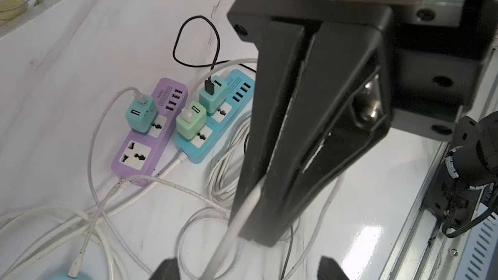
[INFO] measured fingertip distance to the teal power strip at [222, 115]: 13.9in.
[INFO] lateral correction for the purple power strip at [147, 137]: Left.
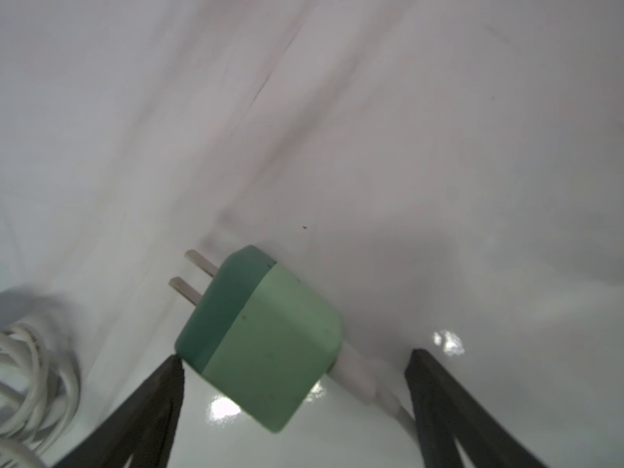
[INFO] measured fingertip distance to the green charger at [259, 336]: 1.0in.
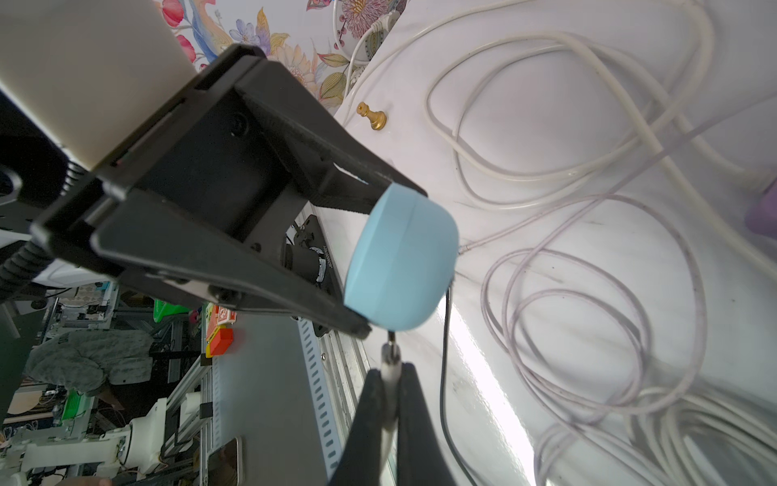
[INFO] measured fingertip distance to the white charging plug: 0.7in.
